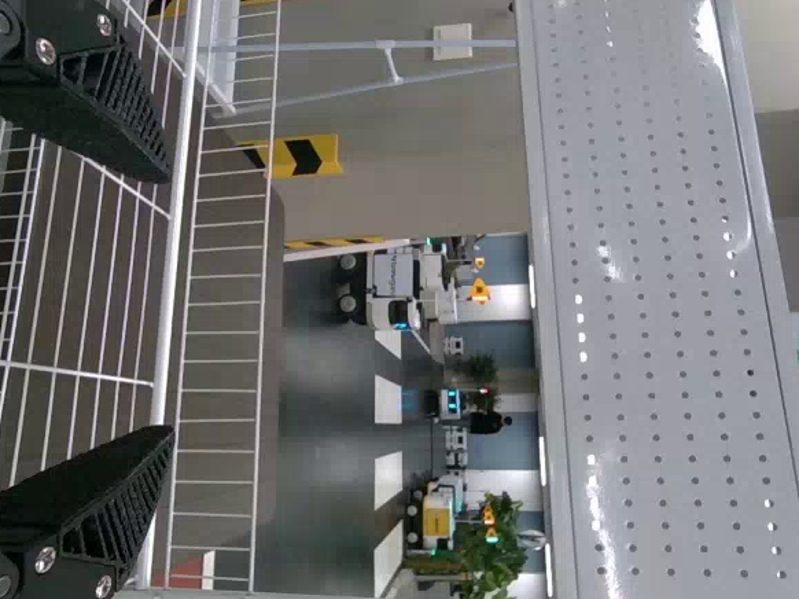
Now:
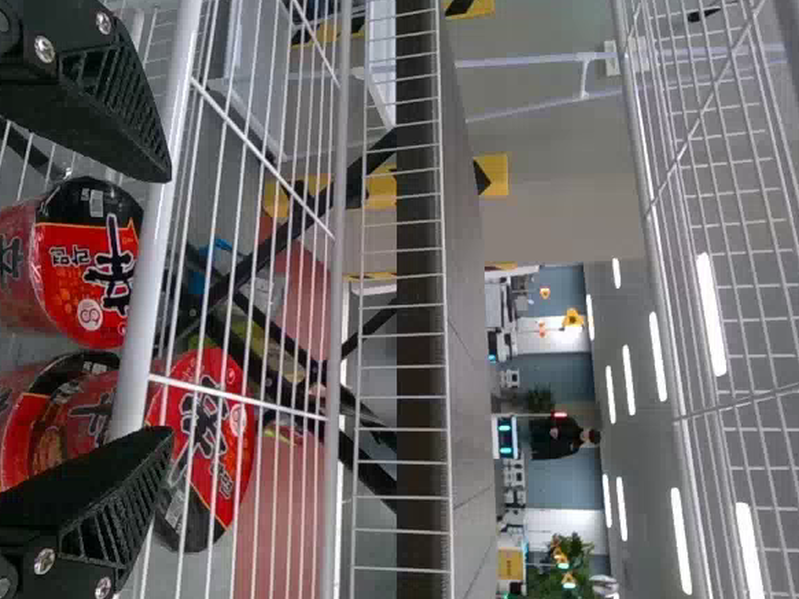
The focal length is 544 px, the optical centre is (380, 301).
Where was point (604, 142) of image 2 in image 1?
hidden
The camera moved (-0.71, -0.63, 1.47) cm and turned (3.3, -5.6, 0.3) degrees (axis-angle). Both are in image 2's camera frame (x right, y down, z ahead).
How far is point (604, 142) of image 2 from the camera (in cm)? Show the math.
In image 1: hidden, so can't triangulate
Depth by eye ≈ 153.1 cm
